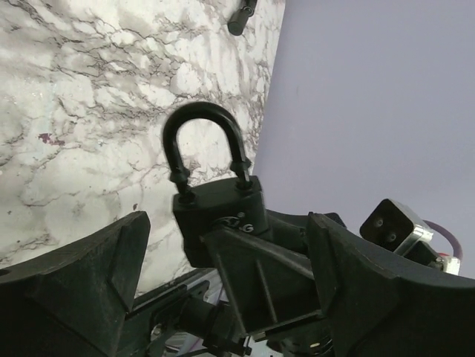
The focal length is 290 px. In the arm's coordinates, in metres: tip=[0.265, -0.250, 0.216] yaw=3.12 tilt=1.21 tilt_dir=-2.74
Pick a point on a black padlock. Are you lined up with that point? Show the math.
Black padlock: pixel (231, 202)
Spot straight below the gripper: (188, 209)
Offset right in the picture ~ 0.013 m
Offset up in the picture ~ 0.002 m
Picture right, in the arm's axes = (cos(yaw), sin(yaw)) = (cos(3.12), sin(3.12)) = (-1.000, 0.022)
Picture up, in the arm's axes = (-sin(yaw), cos(yaw)) = (-0.022, -1.000)
Move = offset right * picture right + offset up * picture up = 0.013 * (-1.000, 0.022) + 0.002 * (-0.022, -1.000) = (-0.013, -0.002) m
Target = tip + move = (0.265, -0.250) + (-0.013, -0.002) = (0.252, -0.252) m
Length of the move = sqrt((-0.013)**2 + (-0.002)**2) = 0.013 m
Lined up (within 0.02 m)? 0.013 < 0.02, so yes
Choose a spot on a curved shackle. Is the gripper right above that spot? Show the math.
Curved shackle: pixel (211, 111)
Spot straight below the gripper: (188, 209)
Offset right in the picture ~ 0.014 m
Offset up in the picture ~ 0.050 m
Picture right, in the arm's axes = (cos(yaw), sin(yaw)) = (cos(3.12), sin(3.12)) = (-1.000, 0.022)
Picture up, in the arm's axes = (-sin(yaw), cos(yaw)) = (-0.022, -1.000)
Move = offset right * picture right + offset up * picture up = 0.014 * (-1.000, 0.022) + 0.050 * (-0.022, -1.000) = (-0.015, -0.050) m
Target = tip + move = (0.265, -0.250) + (-0.015, -0.050) = (0.250, -0.300) m
Length of the move = sqrt((-0.015)**2 + (-0.050)**2) = 0.052 m
Lined up (within 0.02 m)? 0.052 >= 0.02, so no
